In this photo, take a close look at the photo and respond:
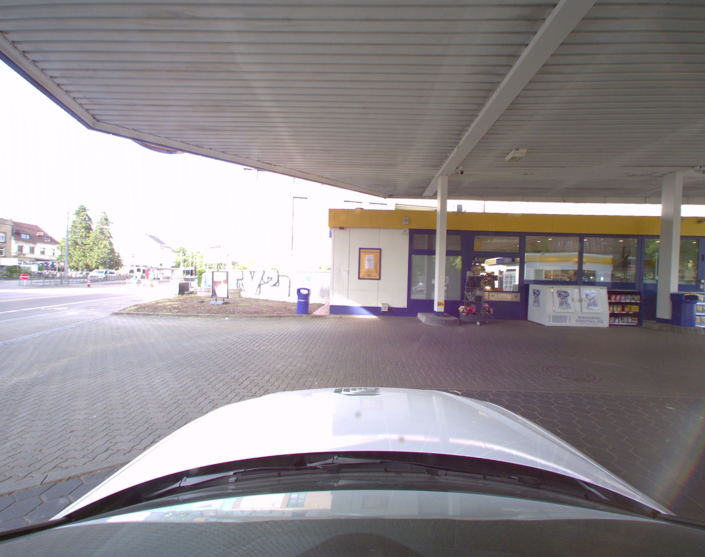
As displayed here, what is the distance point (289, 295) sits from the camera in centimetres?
1583

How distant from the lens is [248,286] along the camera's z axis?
18.3 m

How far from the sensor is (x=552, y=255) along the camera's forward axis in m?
14.1

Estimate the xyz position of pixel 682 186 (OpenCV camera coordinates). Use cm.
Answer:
(1112, -305, 935)

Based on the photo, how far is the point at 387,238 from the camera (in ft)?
30.7

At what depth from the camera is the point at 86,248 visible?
6290 centimetres

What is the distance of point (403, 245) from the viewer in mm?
9371

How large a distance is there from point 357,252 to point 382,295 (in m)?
1.66

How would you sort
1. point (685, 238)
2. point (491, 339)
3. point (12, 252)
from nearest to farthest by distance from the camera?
point (491, 339) < point (685, 238) < point (12, 252)

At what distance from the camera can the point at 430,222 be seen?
919 cm

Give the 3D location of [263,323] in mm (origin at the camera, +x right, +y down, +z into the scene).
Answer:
(-2767, 1395, 8625)

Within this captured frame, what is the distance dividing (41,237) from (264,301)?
89623 millimetres

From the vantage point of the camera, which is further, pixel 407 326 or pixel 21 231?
pixel 21 231

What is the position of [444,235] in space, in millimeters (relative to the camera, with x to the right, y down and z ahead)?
(2775, -1263, 8376)

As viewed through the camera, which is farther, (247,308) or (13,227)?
(13,227)

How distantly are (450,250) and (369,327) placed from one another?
3.91 m

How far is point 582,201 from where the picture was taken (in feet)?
34.8

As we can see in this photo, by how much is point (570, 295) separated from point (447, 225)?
13.5 ft

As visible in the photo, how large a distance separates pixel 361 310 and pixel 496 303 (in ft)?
14.7

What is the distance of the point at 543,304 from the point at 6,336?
15.1 meters

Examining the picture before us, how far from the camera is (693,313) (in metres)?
8.59

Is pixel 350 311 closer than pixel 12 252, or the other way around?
pixel 350 311

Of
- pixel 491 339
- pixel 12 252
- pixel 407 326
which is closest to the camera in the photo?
pixel 491 339
